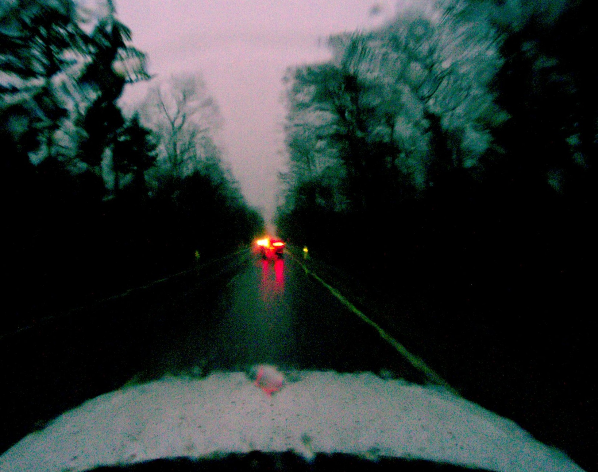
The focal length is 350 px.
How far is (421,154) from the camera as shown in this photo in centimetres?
2049

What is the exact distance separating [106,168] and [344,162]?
71.5 feet

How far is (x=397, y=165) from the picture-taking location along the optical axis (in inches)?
960

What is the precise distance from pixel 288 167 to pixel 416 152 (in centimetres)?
1732

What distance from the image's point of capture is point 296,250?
2719 centimetres

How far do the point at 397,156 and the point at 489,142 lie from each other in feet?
34.2

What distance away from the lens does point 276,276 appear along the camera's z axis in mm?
29291

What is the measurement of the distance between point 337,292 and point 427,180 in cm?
1294

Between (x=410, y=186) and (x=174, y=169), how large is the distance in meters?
29.3

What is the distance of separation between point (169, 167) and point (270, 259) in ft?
67.8

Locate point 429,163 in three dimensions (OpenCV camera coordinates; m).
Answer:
(7.40, -4.10, 20.88)

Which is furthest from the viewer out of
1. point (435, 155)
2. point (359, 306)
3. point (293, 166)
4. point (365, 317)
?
point (293, 166)

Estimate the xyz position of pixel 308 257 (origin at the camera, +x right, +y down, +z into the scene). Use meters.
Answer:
(0.71, 1.66, 27.13)

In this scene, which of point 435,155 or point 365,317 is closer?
point 365,317

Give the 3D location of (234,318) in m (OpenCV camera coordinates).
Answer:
(-1.27, 1.62, 6.93)

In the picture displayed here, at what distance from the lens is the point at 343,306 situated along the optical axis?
27.2 ft

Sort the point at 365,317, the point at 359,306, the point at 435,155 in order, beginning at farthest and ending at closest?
the point at 435,155
the point at 359,306
the point at 365,317

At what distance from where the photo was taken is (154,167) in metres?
31.4

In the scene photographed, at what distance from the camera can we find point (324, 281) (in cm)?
1251

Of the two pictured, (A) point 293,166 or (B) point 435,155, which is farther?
(A) point 293,166

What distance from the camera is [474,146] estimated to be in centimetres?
1543

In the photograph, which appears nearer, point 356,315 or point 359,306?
point 356,315

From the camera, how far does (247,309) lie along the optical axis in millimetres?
7661
